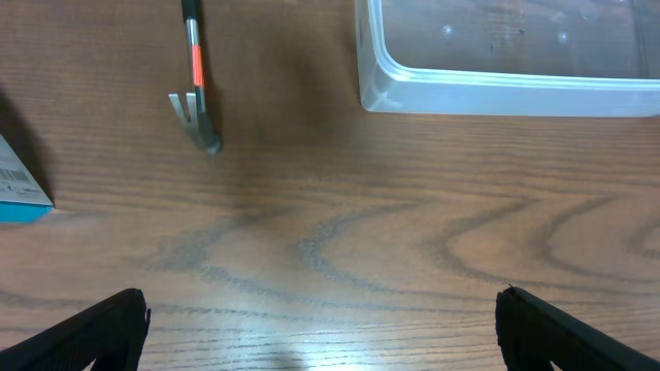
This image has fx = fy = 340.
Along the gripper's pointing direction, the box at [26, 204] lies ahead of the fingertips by 122 millimeters.
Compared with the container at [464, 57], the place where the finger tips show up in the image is lower.
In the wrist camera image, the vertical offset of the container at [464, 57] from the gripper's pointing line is 44 millimeters up.
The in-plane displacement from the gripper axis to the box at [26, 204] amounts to 204 millimeters to the left and 36 millimeters down.
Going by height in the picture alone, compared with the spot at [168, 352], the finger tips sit higher.
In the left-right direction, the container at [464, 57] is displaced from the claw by 122 millimeters to the right.
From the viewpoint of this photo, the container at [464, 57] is 308 millimeters away.
